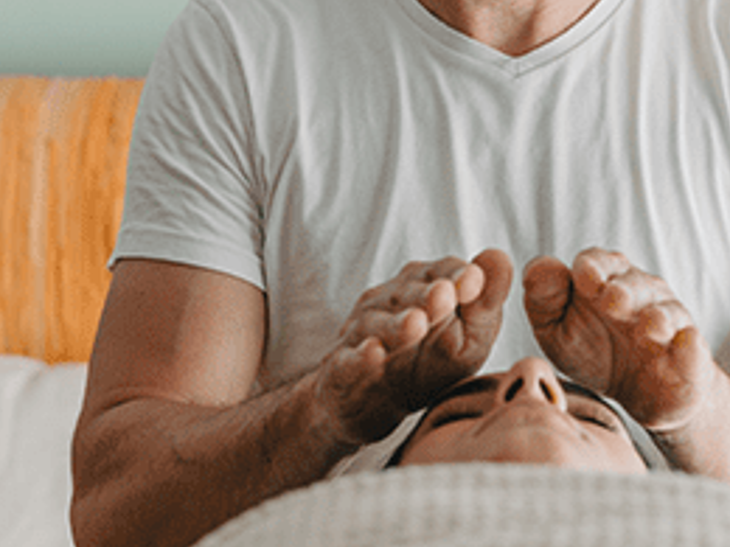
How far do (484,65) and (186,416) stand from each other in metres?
0.37

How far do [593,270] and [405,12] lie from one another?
41cm

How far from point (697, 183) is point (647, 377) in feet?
1.11

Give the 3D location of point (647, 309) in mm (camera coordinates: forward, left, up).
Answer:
(997, -176, -23)

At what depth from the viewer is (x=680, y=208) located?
1.31m

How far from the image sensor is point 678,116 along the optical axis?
4.32ft

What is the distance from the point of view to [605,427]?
109cm

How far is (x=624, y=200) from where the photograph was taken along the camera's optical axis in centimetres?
131

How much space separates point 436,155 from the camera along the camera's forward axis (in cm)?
132

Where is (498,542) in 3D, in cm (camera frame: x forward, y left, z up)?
(84, -7, -14)

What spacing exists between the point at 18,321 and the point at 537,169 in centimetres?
111

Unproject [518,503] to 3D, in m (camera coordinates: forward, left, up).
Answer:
(0.87, -0.08, -0.12)

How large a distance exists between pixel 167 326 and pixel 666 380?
0.44m

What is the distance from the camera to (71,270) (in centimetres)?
222

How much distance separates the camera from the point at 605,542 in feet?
2.75

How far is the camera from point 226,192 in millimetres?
1326

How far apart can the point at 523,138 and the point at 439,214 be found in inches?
3.7

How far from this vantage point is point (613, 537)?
84 centimetres
